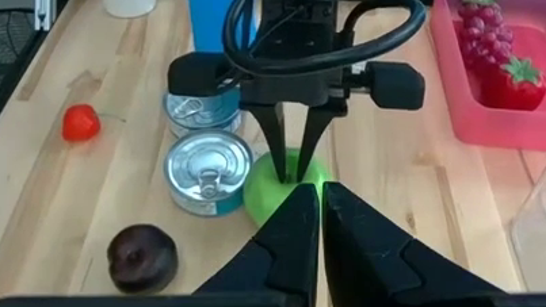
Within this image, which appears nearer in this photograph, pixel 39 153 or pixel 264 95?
pixel 264 95

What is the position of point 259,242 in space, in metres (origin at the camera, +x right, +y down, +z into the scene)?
(-0.002, 0.015, 0.076)

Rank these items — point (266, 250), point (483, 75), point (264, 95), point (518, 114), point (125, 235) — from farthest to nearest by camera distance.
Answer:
point (483, 75), point (518, 114), point (125, 235), point (264, 95), point (266, 250)

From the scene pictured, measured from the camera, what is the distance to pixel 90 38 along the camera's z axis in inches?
22.89

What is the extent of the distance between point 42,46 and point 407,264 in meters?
0.615

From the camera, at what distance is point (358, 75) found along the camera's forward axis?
1.075 ft

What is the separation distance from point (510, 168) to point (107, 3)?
21.57 inches

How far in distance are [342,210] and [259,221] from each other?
12.14 inches

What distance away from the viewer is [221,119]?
46.3 centimetres

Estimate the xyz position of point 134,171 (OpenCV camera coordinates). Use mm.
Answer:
(-141, 17, 456)

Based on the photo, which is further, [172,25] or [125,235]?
[172,25]

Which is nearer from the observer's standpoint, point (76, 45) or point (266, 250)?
point (266, 250)

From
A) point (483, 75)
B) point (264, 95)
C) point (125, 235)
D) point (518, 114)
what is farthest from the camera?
point (483, 75)

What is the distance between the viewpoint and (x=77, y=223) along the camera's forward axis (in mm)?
419

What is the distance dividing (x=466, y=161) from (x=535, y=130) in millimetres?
77

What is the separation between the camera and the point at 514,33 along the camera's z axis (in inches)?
24.23

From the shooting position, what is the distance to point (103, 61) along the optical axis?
55.5 cm

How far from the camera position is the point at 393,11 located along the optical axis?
63.8cm

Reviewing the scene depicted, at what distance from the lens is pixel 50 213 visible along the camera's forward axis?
42.5 cm

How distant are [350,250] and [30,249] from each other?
40.1cm

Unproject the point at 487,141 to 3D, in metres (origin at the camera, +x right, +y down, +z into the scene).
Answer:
(0.238, -0.014, 0.481)

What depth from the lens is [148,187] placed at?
0.446m

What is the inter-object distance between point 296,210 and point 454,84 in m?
0.466
